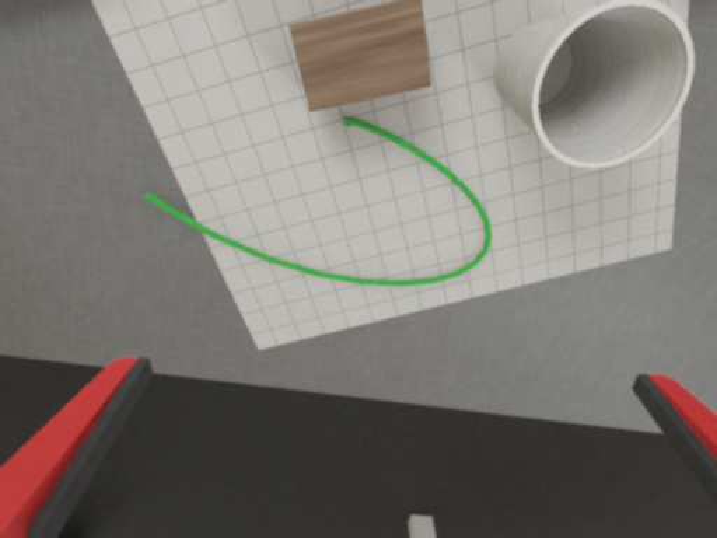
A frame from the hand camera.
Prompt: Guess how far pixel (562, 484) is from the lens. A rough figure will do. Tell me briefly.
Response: The image puts pixel (562, 484) at a depth of 185 cm.

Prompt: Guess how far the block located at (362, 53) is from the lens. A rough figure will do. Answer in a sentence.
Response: The image puts the block located at (362, 53) at a depth of 28 cm.

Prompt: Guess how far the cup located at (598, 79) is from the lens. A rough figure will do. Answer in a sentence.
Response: The image puts the cup located at (598, 79) at a depth of 31 cm.

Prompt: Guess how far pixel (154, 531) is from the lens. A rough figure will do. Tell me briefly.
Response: The image puts pixel (154, 531) at a depth of 189 cm.

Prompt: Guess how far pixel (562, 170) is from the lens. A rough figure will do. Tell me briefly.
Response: The image puts pixel (562, 170) at a depth of 38 cm.

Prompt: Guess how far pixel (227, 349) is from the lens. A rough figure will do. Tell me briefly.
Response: The image puts pixel (227, 349) at a depth of 45 cm.

